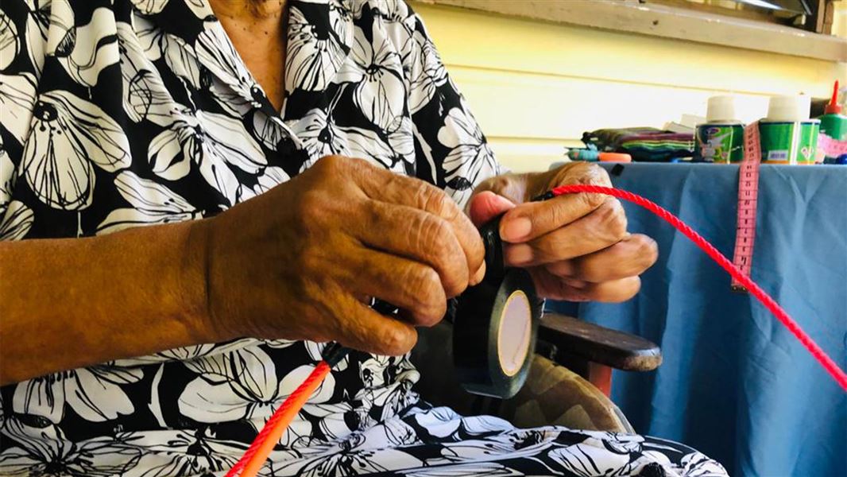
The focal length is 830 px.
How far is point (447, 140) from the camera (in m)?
0.718
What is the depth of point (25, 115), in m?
0.539
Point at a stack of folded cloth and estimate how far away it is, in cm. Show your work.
Location: (643, 143)
Edges: (582, 138), (694, 147)
Apparent span = √((694 − 582)² + (147 − 138)²) = 112 px
Real span ≈ 12.9 cm
Distance from the camera = focal length × real span / apparent span = 830 × 12.9 / 112 = 95.6 cm
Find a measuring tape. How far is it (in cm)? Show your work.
Location: (747, 203)
Edges: (740, 291), (754, 123)
Apparent span = √((754 − 740)² + (291 − 123)²) = 169 px
Real span ≈ 15.4 cm
Distance from the camera = focal length × real span / apparent span = 830 × 15.4 / 169 = 75.6 cm
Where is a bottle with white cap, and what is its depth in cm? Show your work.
Location: (790, 131)
Edges: (787, 164), (790, 95)
Apparent span = √((790 − 787)² + (164 − 95)²) = 69 px
Real span ≈ 6.5 cm
Distance from the camera = focal length × real span / apparent span = 830 × 6.5 / 69 = 78.2 cm
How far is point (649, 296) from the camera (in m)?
0.848
